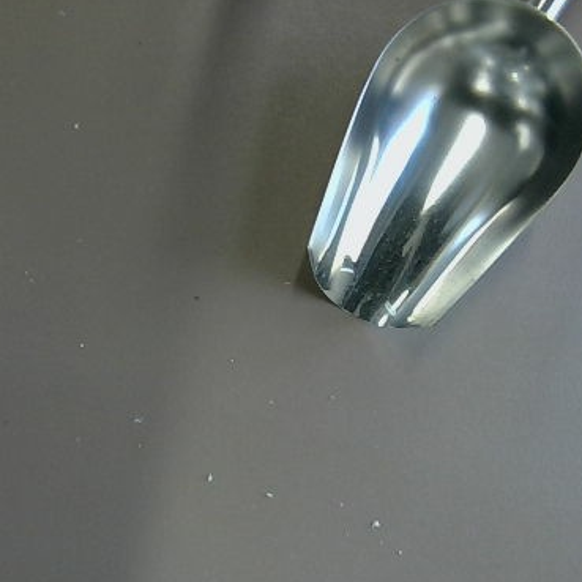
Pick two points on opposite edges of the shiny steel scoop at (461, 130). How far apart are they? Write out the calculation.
True size ≈ 9.5 cm
Edges: (365, 89), (567, 175)
Apparent size = √((567 − 365)² + (175 − 89)²) = 220 px
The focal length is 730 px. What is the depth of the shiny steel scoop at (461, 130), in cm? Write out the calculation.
Depth = focal length × true size ÷ apparent size = 730 × 9.5 ÷ 220 = 31.5 cm
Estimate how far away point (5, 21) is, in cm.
33.6
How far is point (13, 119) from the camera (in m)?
0.34
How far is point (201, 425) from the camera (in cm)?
33.9
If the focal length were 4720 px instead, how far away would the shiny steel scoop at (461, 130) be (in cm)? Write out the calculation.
Depth = focal length × true size ÷ apparent size = 4720 × 9.5 ÷ 220 = 203.8 cm
